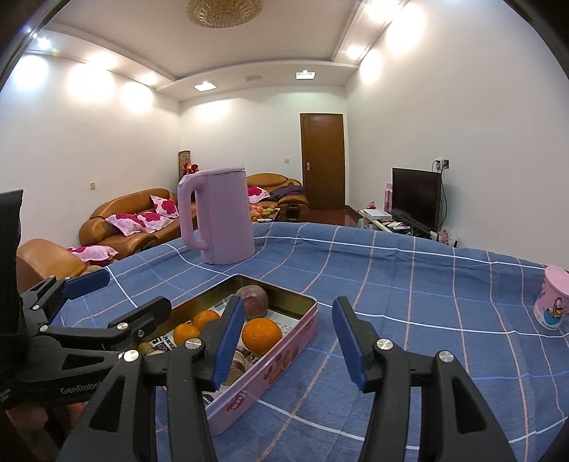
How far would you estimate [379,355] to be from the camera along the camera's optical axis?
6.8 cm

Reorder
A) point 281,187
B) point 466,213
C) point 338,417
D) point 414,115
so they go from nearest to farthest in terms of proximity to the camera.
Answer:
point 338,417 → point 466,213 → point 414,115 → point 281,187

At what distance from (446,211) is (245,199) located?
1580 millimetres

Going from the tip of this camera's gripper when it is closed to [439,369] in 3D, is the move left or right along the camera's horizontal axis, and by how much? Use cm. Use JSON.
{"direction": "right", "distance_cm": 5.3}

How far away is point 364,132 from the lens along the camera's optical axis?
298.8 centimetres

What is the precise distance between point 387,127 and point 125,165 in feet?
11.89

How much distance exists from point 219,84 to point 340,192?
3.33 m

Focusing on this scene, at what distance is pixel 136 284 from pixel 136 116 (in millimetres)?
3674

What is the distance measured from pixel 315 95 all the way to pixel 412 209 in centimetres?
343.0

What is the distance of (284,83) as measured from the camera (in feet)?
11.60

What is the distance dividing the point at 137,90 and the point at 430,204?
430.1 cm

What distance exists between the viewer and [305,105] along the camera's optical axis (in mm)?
3737

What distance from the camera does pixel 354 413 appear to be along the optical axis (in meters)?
0.15

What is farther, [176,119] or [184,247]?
[176,119]

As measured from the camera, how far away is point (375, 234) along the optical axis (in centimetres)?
44.1

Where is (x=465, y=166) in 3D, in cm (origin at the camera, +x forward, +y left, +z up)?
(104.3, -121.2, 52.9)

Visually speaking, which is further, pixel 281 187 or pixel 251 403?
pixel 281 187

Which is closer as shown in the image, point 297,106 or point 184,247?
point 184,247

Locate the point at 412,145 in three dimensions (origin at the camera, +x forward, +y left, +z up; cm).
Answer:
(170.9, -122.0, 95.9)

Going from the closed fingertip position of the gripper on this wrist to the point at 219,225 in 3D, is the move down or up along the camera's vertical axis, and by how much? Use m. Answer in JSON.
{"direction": "up", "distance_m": 0.079}

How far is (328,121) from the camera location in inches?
151.24

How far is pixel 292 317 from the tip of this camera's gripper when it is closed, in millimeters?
179

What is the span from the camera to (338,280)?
391 millimetres

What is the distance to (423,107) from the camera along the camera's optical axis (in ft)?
4.43

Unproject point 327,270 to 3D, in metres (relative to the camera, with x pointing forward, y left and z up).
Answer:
(0.425, -0.080, -0.052)

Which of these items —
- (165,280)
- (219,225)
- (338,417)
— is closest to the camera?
(338,417)

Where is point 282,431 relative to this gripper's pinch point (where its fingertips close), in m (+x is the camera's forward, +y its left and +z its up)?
(0.009, 0.005, -0.127)
